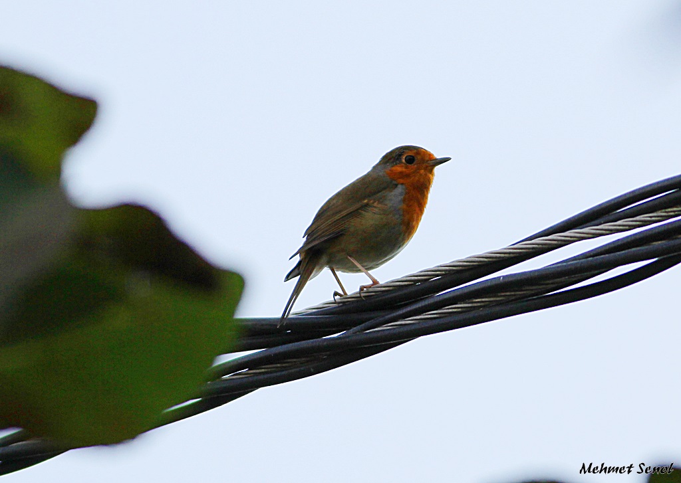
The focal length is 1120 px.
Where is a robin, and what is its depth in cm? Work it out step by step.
Position in the image: (366, 219)
Endpoints: (279, 322), (433, 155)
Size in pixels = √((433 − 279)² + (322 − 155)²) = 227 px
True size ≈ 13.0 cm
Depth = focal length × true size ÷ size in pixels = 1120 × 13.0 ÷ 227 = 64.1 cm
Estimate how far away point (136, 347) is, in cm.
26.2
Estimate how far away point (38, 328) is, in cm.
26.2
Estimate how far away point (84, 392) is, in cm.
26.3
